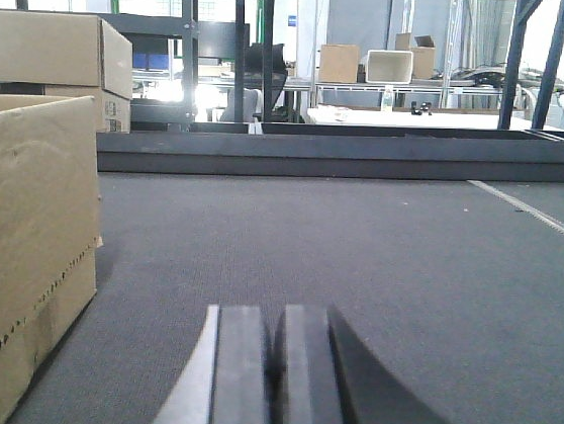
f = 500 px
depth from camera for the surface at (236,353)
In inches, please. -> approx. 3.7in
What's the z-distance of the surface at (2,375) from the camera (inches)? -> approx. 12.2in
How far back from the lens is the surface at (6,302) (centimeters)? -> approx. 30.8cm
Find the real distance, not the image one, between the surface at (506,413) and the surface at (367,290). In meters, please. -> approx. 0.193m
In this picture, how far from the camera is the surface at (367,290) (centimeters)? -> approx. 53.5cm
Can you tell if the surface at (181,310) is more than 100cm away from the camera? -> no
